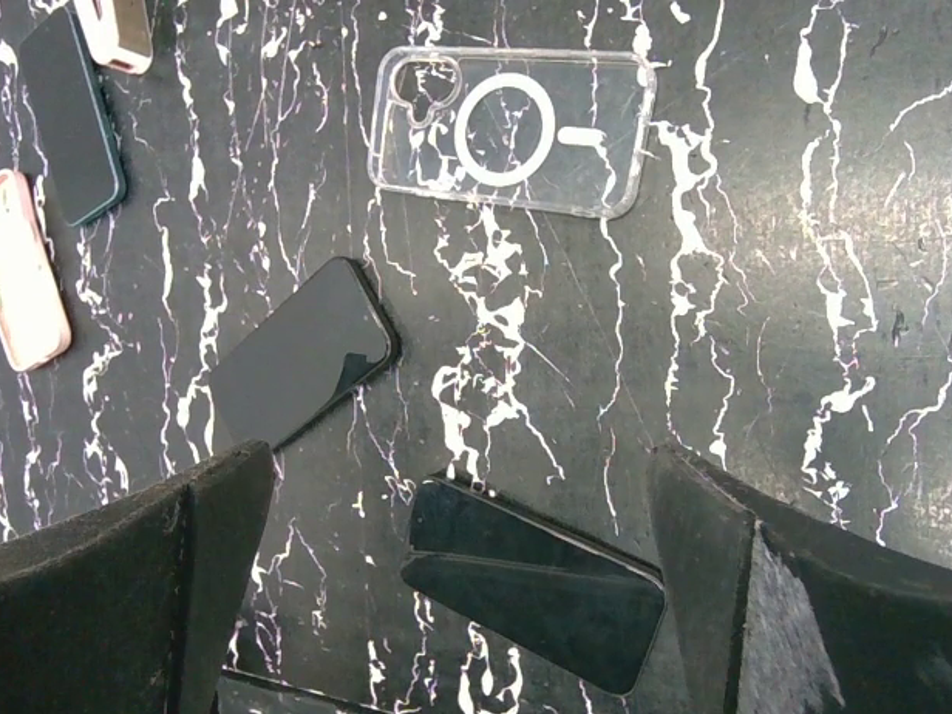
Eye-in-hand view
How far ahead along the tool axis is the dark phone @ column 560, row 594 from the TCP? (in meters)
Roughly 0.054 meters
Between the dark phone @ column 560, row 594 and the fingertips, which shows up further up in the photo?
The fingertips
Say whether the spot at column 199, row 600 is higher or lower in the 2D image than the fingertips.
Lower
